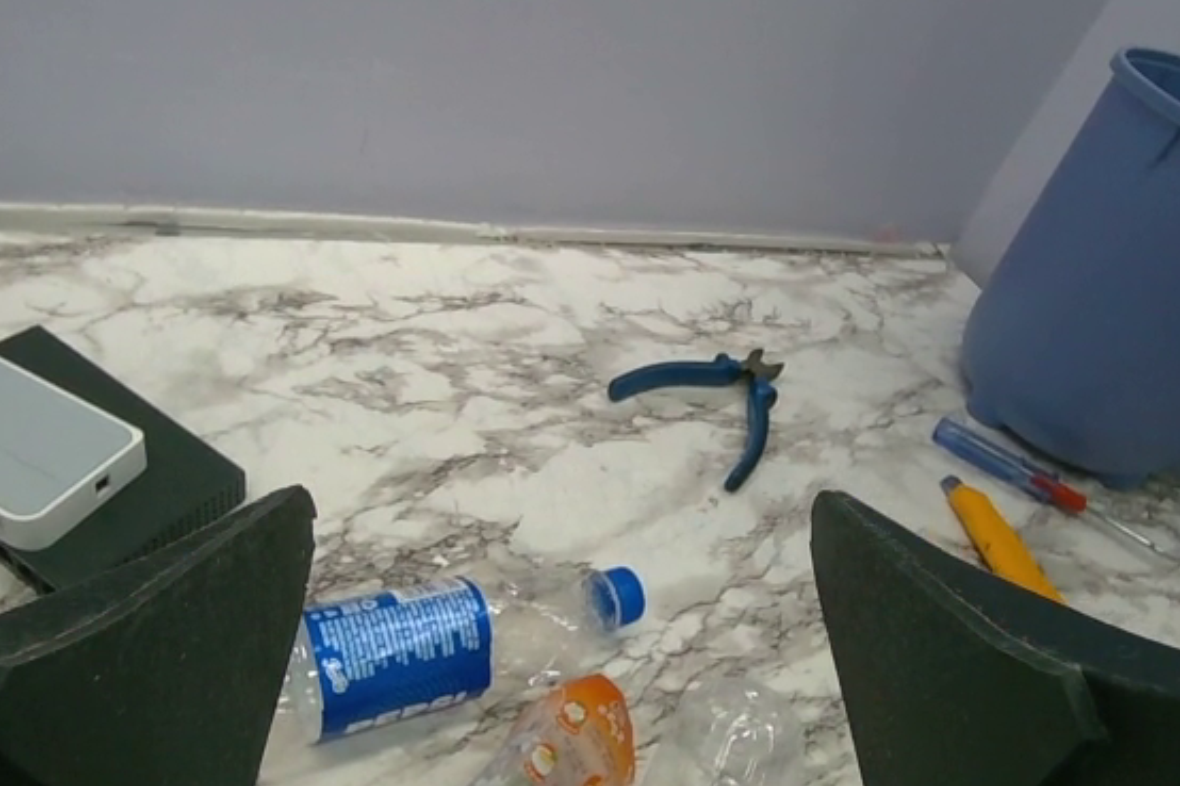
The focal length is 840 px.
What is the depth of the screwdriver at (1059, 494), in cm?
63.8
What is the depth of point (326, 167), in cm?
64.8
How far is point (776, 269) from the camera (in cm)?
79.7
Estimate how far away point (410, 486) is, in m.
0.484
